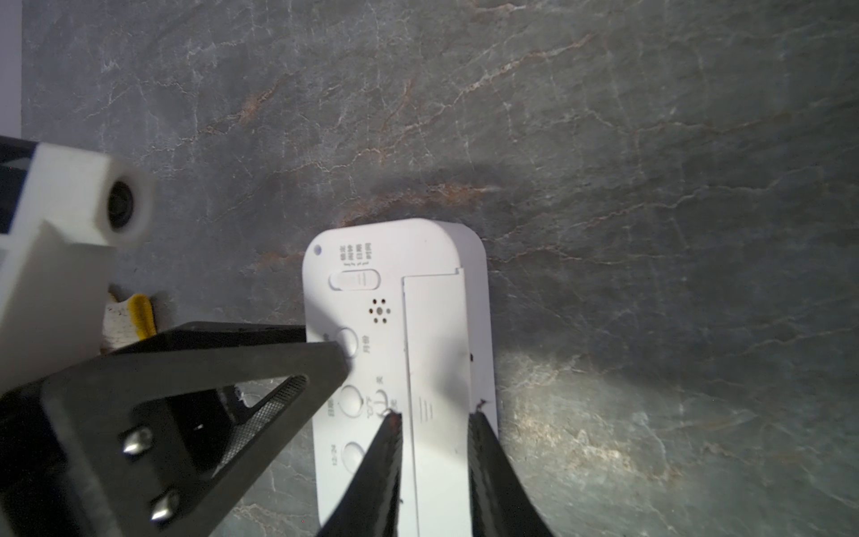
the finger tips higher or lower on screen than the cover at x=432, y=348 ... lower
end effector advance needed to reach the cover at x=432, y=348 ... 1 in
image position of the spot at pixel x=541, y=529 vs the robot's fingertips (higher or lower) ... lower
